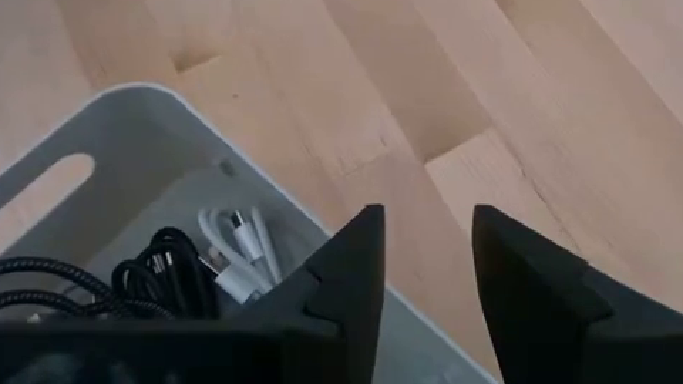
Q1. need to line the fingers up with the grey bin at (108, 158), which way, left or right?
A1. Left.

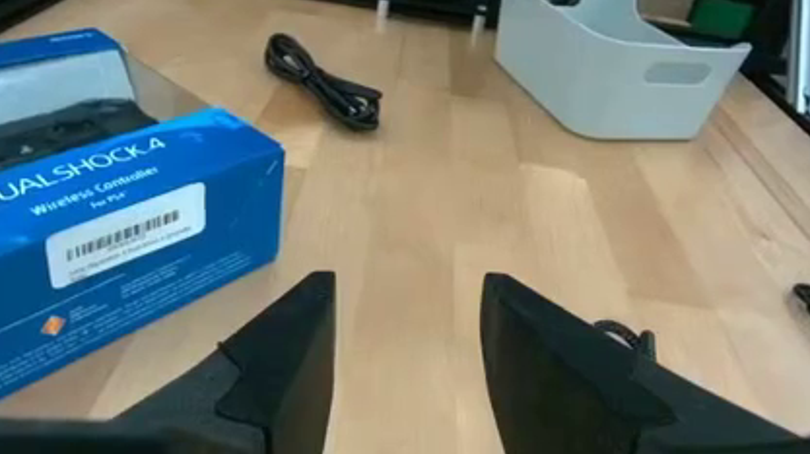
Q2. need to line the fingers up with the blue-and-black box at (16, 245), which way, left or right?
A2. Left.

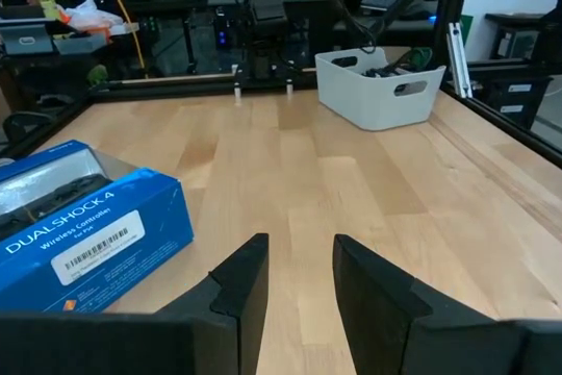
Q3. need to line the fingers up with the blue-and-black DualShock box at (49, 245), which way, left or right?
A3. Left.

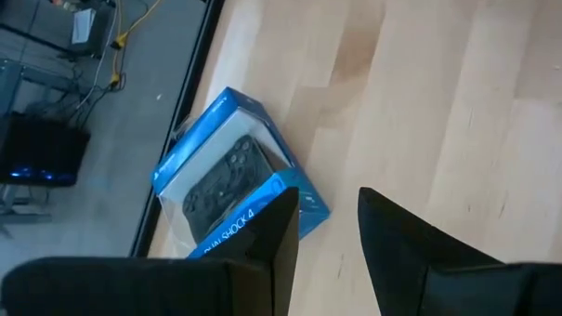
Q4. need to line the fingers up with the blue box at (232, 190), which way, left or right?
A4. Left.

